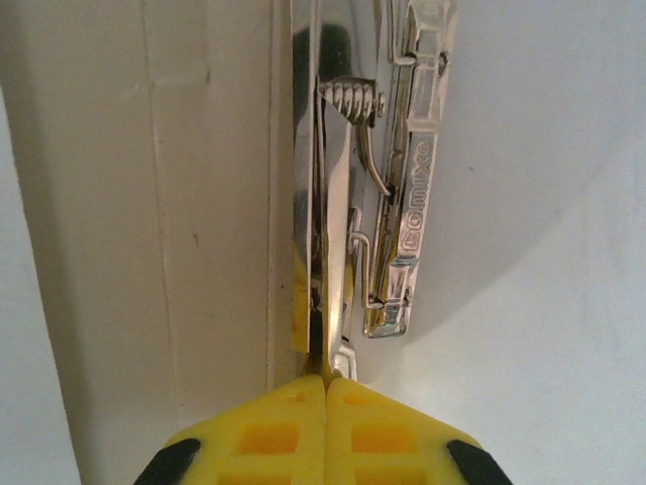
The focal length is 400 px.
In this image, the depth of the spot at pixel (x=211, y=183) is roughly 7.4cm.
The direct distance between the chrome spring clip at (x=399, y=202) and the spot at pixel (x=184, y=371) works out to 5.9cm.
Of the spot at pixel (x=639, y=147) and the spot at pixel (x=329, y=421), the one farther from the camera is the spot at pixel (x=639, y=147).
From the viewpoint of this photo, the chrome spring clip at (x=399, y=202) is 8.4cm away.
